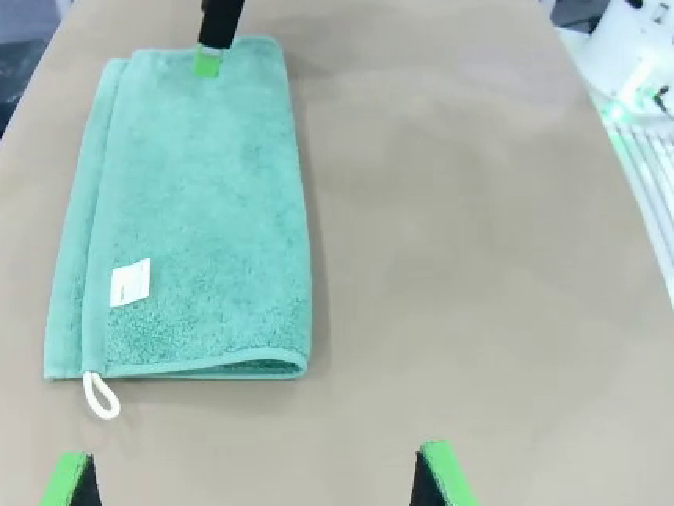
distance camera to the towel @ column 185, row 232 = 418 mm
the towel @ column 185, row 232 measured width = 186 mm
